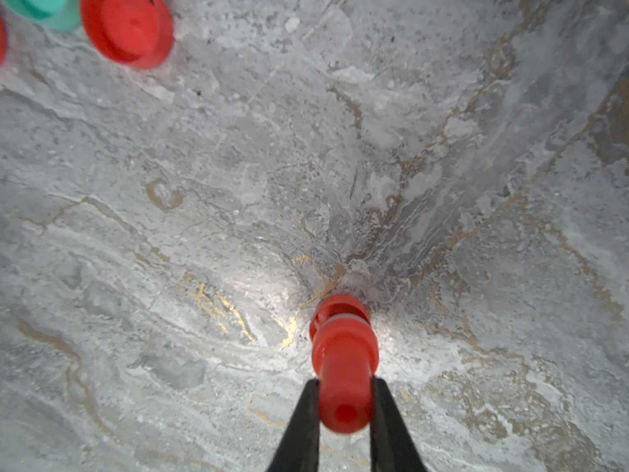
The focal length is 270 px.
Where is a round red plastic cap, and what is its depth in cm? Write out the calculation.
Location: (345, 354)
Opposite edges: (340, 295), (351, 432)
Size in the image = √((351 - 340)² + (432 - 295)²) = 137 px
True size ≈ 4.8 cm
Depth = focal length × true size / size in the image = 270 × 4.8 / 137 = 9.5 cm
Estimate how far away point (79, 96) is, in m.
0.102
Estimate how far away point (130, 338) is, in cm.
12.6
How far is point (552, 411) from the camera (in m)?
0.133
